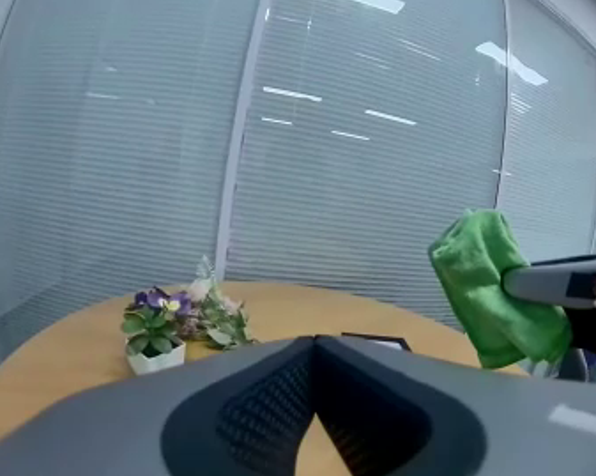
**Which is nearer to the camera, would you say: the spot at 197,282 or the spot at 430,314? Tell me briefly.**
Pretty sure it's the spot at 197,282.

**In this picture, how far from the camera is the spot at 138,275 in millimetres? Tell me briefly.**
Somewhere near 822 mm.

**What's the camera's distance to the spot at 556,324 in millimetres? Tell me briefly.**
The depth is 160 mm.

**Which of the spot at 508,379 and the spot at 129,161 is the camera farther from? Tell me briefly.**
The spot at 129,161.

